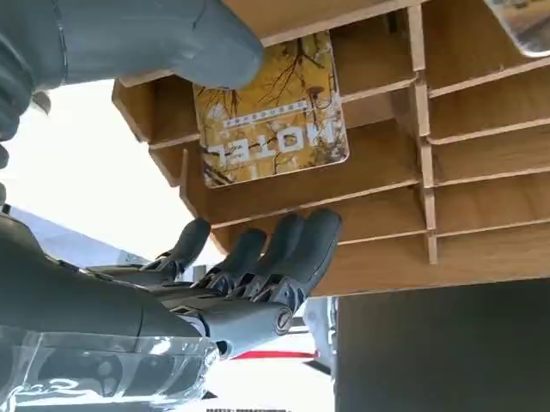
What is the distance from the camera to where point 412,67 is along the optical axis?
0.425ft

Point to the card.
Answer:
[272, 111]

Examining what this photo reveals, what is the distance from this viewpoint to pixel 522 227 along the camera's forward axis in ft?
0.61

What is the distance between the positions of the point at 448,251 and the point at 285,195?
90mm

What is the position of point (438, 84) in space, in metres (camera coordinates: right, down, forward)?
(0.056, -0.042, 0.129)

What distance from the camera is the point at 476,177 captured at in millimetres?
152

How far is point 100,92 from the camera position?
0.820ft

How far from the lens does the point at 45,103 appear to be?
24.3cm

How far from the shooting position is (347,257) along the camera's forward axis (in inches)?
8.26

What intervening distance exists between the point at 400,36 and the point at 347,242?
0.09 metres

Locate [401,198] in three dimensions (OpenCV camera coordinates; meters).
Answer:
(0.062, -0.004, 0.185)

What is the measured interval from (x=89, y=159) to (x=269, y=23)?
0.26 meters

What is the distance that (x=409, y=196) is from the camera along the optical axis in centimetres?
18.4

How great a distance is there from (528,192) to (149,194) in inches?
13.48

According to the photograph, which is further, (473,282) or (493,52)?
(473,282)

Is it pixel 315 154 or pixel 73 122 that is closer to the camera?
pixel 315 154

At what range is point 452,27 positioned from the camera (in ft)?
0.45
